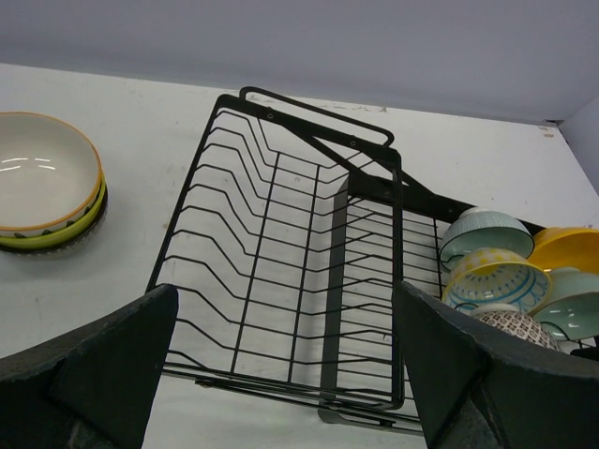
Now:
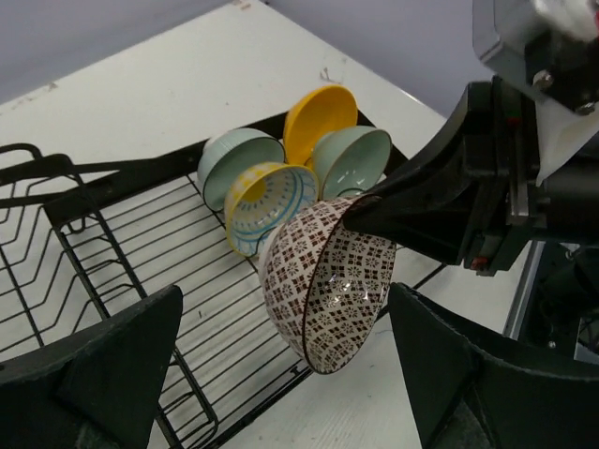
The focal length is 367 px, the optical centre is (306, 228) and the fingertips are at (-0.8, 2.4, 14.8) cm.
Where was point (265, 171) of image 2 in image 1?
[506, 259]
